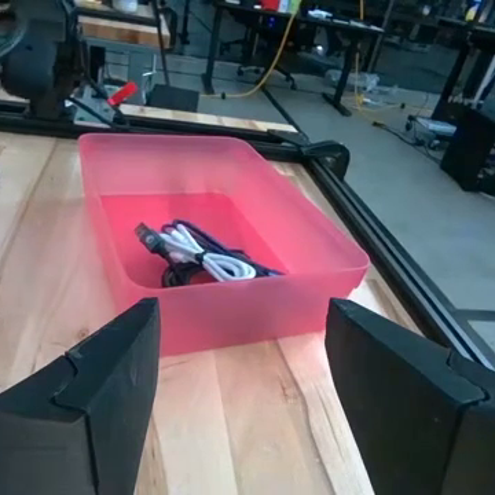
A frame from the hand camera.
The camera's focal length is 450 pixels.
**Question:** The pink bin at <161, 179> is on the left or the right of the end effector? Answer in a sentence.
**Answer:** Horizontally, the pink bin at <161, 179> is offset from the gripper to the left.

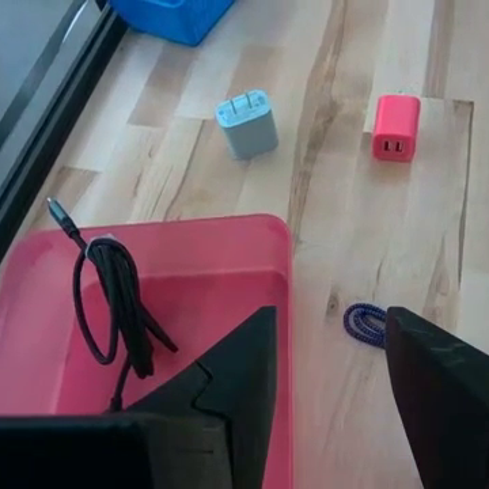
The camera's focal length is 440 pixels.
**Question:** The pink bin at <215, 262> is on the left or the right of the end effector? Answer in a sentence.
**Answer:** Horizontally, the pink bin at <215, 262> is offset from the gripper to the left.

